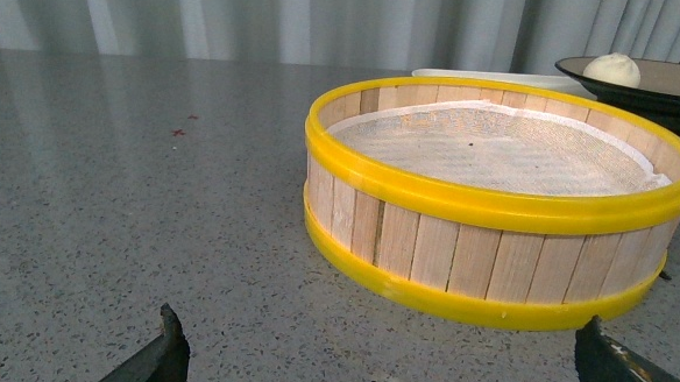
**Question:** How far forward along the tool axis does the basket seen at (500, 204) sit relative to the gripper's fingertips?
**Answer:** 91 mm

**Question:** lateral delta fingertips to the basket
**Answer:** right 57 mm

